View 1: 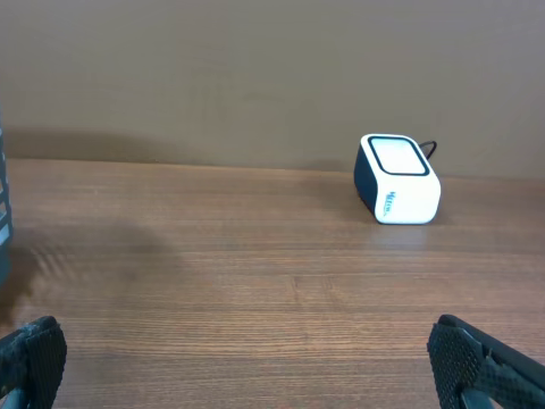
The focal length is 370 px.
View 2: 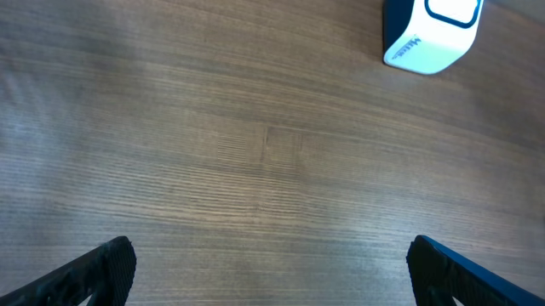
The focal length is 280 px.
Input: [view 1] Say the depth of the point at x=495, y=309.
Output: 382 millimeters.
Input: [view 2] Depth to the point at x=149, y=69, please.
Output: 248 millimeters.
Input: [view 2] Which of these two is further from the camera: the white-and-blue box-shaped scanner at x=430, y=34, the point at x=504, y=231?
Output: The point at x=504, y=231.
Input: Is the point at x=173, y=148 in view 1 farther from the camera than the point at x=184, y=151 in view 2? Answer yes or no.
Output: Yes.
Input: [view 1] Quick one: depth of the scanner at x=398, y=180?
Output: 490 millimeters.
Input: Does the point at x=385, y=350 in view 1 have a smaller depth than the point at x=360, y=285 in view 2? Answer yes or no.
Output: No.
